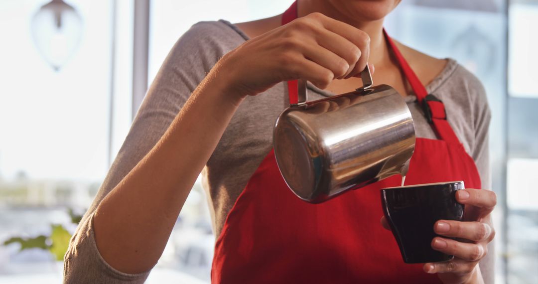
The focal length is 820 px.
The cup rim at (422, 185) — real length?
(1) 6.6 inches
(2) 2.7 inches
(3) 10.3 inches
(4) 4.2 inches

2

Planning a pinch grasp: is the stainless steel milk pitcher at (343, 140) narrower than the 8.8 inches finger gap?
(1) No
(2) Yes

2

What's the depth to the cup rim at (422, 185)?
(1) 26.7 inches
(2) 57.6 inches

1

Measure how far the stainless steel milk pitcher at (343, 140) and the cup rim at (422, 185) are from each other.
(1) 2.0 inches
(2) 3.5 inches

2

